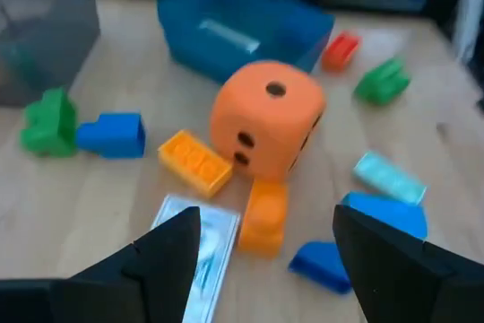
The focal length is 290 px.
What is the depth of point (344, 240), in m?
0.10
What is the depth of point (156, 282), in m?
0.07
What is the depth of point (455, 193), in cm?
28.9
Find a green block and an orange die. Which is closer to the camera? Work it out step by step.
Green block: pixel (49, 133), depth ~ 25.8 cm
Orange die: pixel (268, 109), depth ~ 22.4 cm
Comparison: 22.4 < 25.8
Closer to the camera: orange die
